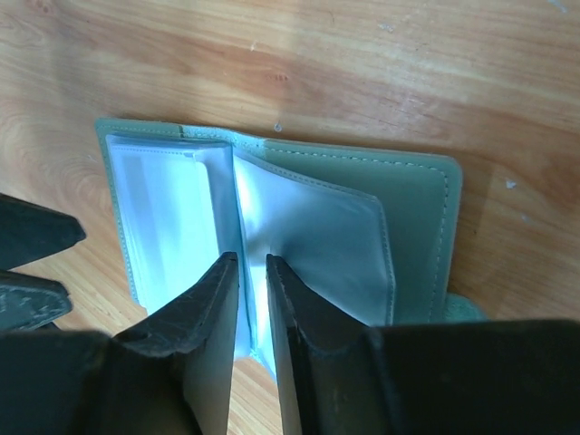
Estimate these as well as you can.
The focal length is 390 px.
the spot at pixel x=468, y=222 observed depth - 107 mm.
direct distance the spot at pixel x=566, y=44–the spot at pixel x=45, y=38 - 216 mm.
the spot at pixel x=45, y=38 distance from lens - 187 mm.
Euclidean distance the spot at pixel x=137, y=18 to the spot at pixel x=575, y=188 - 153 mm.
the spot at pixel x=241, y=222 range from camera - 146 mm.
